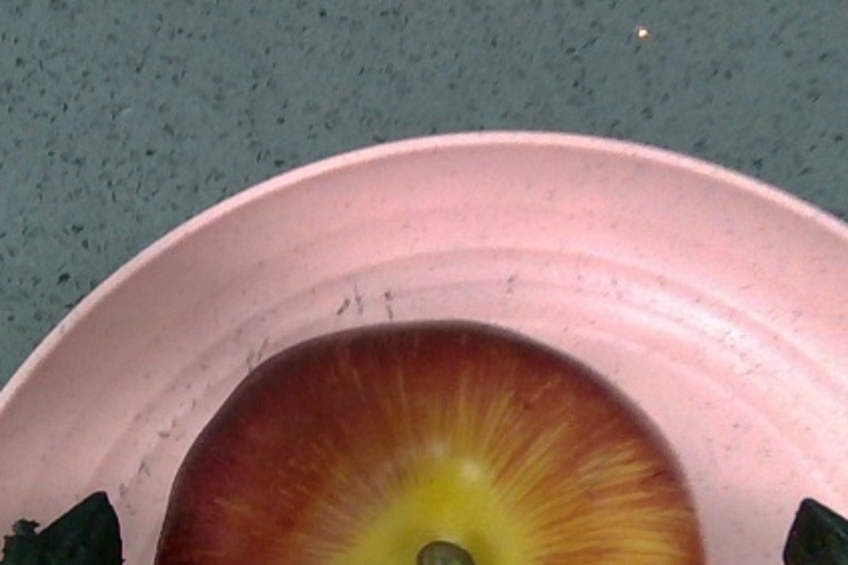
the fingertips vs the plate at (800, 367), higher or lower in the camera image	lower
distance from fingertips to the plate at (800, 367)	4.1 inches
